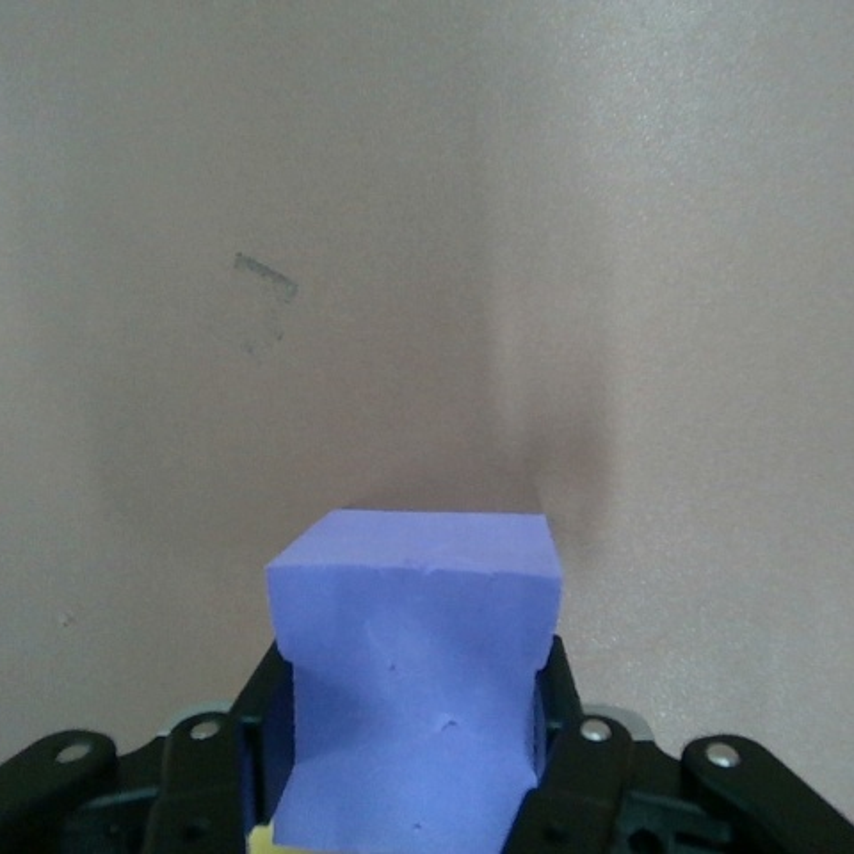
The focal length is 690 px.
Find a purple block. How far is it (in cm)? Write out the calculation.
Position in the image: (413, 618)
Edges: (296, 682), (534, 682)
Size in the image = 534 - 296 = 238 px
Actual size ~ 4.8 cm
Distance from the camera = focal length * actual size / size in the image = 690 * 4.8 / 238 = 13.9 cm
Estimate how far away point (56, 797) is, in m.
0.097
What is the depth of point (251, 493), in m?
0.198
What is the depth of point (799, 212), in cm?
17.9
